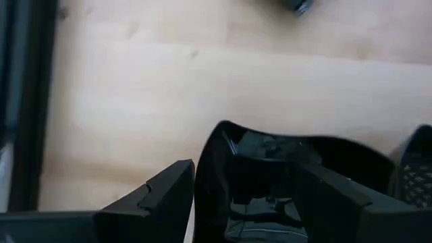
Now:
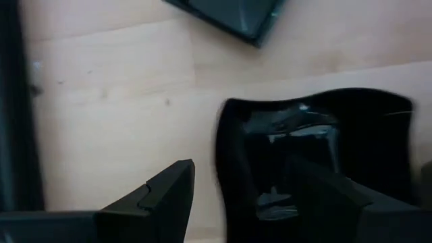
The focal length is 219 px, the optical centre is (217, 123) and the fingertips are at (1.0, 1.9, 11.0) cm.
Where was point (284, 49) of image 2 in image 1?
[321, 25]
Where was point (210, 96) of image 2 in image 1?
[237, 58]
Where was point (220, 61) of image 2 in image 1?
[255, 25]
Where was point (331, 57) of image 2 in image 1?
[361, 43]
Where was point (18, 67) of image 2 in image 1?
out of view
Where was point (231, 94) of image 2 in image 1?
[257, 62]
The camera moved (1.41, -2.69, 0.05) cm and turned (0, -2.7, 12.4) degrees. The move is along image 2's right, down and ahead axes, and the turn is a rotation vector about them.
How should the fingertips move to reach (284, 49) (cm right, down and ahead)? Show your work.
In image 1: (321, 25)
Lens distortion: small
Corrected for the turn = (321, 25) rotated by (0, 2.7, -12.4) degrees = (310, 1)
Parallax in y = 1 − 49 = -48 px
Pixels from centre = 1 − 123 = -122 px
Depth = (focal length × move down − pixels from centre × move ahead) ÷ parallax = (219 × (-2.69) − (-122) × 0.05) ÷ (-48) = (-589.11 − (-6.1)) ÷ (-48) = -583.01 ÷ (-48) = 12.1 cm
Right of the camera = (x − centre x) × depth ÷ focal length = (284 − 217) × 12.1 ÷ 219 = 3.7 cm
Down from the camera = (y − centre y) × depth ÷ focal length = (49 − 123) × 12.1 ÷ 219 = -4.1 cm
Offset = (right, down, depth) − fingertips = (3.7, -4.1, 12.1) − (1.0, 1.9, 11.0) = (2.7, -6.0, 1.1) cm
Between the fingers? no
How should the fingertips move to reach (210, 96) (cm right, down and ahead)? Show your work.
In image 1: (237, 58)
Lens distortion: small
Corrected for the turn = (237, 58) rotated by (0, 2.7, -12.4) degrees = (233, 54)
Parallax in y = 54 − 96 = -42 px
Pixels from centre = 54 − 123 = -69 px
Depth = (focal length × move down − pixels from centre × move ahead) ÷ parallax = (219 × (-2.69) − (-69) × 0.05) ÷ (-42) = (-589.11 − (-3.45)) ÷ (-42) = -585.66 ÷ (-42) = 13.9 cm
Right of the camera = (x − centre x) × depth ÷ focal length = (210 − 217) × 13.9 ÷ 219 = -0.4 cm
Down from the camera = (y − centre y) × depth ÷ focal length = (96 − 123) × 13.9 ÷ 219 = -1.7 cm
Offset = (right, down, depth) − fingertips = (-0.4, -1.7, 13.9) − (1.0, 1.9, 11.0) = (-1.4, -3.6, 2.9) cm
Between the fingers? no
